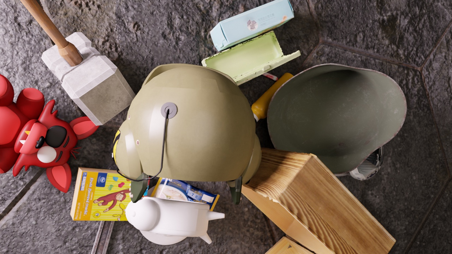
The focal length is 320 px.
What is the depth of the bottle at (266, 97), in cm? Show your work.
Endpoints: (287, 72), (255, 120)
Real size ≈ 13.2 cm
Apparent size = √((287 − 255)² + (120 − 72)²) = 58 px
Depth = focal length × real size ÷ apparent size = 320 × 13.2 ÷ 58 = 72.8 cm
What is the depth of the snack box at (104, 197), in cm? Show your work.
Endpoints: (72, 199), (130, 199)
Real size ≈ 11.1 cm
Apparent size = 130 − 72 = 58 px
Depth = focal length × real size ÷ apparent size = 320 × 11.1 ÷ 58 = 61.2 cm
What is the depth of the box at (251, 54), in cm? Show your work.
Endpoints: (202, 64), (300, 53)
Real size ≈ 21.2 cm
Apparent size = √((300 − 202)² + (64 − 53)²) = 99 px
Depth = focal length × real size ÷ apparent size = 320 × 21.2 ÷ 99 = 68.5 cm
